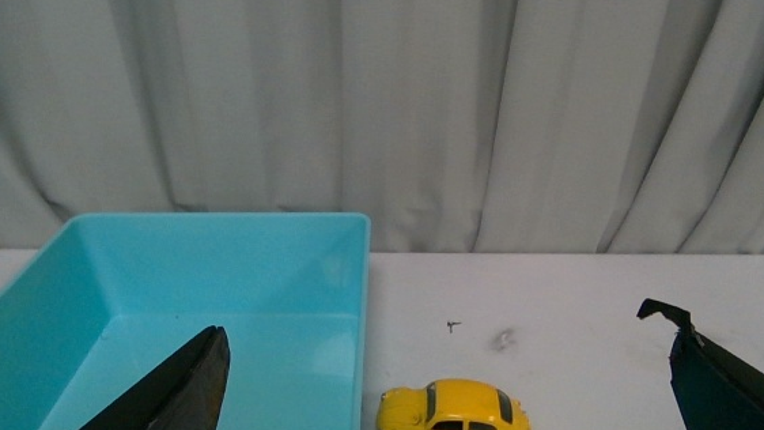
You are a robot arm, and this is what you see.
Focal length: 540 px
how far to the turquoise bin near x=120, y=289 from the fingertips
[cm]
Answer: 44.6 centimeters
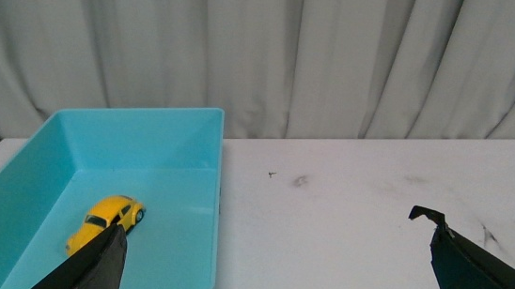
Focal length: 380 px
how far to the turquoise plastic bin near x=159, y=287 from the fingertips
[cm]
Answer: 32.5 centimeters
